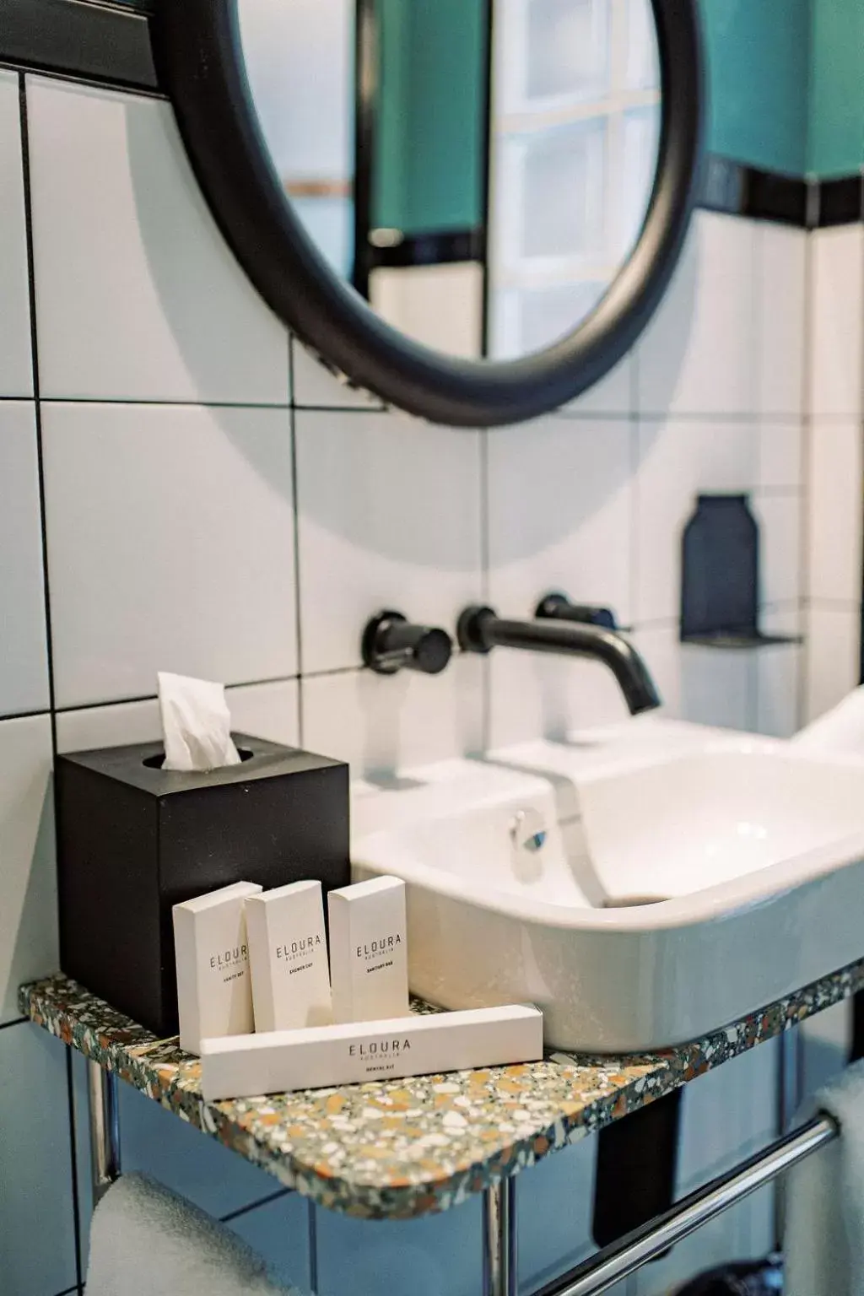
A grasp on the white tissue near 195,723 requires a jaw opening of about 1.6 inches.
As the crow flies, the white tissue near 195,723 to the black wall-mounted faucet near 563,642 is 11.3 inches.
The camera sees the black tissue box at a depth of 41.5 inches.
